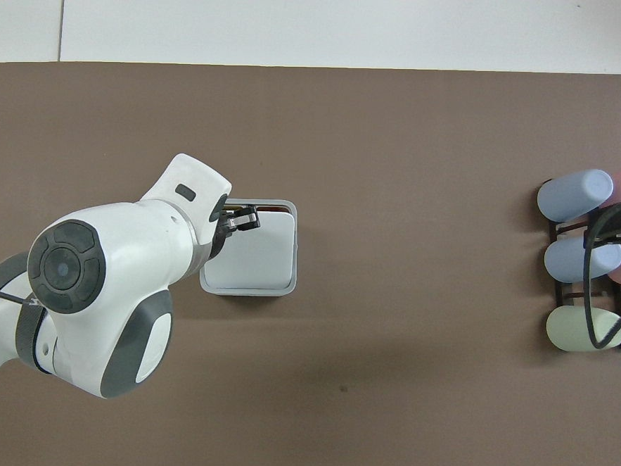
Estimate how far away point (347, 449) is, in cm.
83.5
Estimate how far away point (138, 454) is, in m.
0.826
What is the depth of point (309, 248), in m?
0.885
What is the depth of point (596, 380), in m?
0.853
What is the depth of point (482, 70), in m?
0.937
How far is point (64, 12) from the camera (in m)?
0.946
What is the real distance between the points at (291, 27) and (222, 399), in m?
0.718
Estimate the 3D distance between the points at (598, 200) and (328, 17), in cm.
58.7
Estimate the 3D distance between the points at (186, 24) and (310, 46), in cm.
24.5
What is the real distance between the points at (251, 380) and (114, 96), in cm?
59.1
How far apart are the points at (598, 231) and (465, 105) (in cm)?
52.9
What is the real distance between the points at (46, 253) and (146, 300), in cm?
9.2
